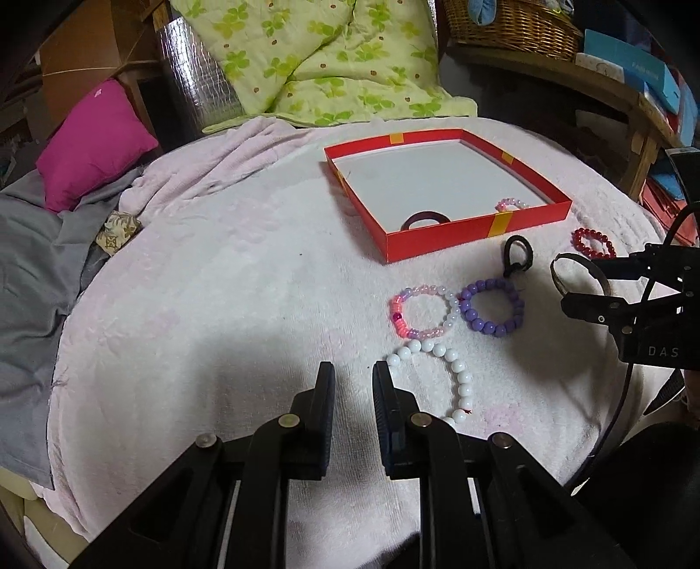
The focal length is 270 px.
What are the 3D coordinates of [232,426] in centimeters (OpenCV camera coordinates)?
(-8.5, 9.2, 16.8)

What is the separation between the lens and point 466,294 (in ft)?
0.67

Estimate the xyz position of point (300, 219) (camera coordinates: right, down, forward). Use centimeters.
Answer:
(-6.0, -9.8, 31.1)

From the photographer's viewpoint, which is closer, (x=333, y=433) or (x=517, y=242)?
(x=333, y=433)

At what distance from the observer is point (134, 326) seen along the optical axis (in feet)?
0.80

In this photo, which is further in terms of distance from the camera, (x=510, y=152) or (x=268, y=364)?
(x=510, y=152)

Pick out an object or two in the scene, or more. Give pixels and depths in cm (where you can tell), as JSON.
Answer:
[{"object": "pink towel", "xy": [219, 307], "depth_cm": 23.8}, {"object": "white bead bracelet", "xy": [460, 377]}]

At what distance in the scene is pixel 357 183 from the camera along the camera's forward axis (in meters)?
0.34

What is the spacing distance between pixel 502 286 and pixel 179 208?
0.56 metres

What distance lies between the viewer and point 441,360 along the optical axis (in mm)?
181

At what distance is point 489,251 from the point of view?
235 millimetres

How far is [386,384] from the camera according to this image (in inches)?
3.97

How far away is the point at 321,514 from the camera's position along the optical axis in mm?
132

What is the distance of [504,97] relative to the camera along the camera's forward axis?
0.79 meters

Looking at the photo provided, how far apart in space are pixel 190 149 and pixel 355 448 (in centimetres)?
69.6

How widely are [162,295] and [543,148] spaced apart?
2.553ft

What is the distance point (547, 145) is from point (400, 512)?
762mm
